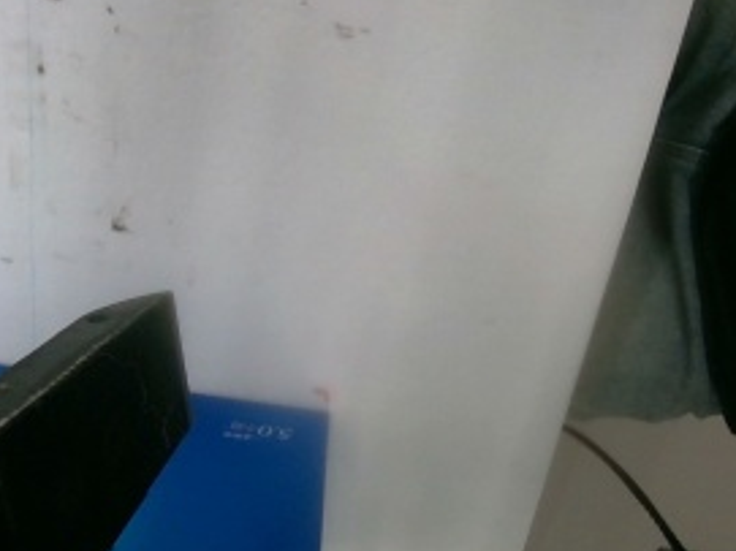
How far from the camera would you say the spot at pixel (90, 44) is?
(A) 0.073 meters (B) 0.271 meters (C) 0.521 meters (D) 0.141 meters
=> B
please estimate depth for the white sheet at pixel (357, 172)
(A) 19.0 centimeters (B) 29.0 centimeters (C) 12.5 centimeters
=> B
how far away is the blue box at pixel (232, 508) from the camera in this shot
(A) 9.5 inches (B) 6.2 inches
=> A
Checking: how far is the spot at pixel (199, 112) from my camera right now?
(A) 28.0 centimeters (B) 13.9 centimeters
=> A
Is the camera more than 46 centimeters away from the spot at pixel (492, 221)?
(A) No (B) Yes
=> A
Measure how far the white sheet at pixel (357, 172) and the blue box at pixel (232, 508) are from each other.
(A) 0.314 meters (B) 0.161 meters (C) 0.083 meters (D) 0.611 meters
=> B
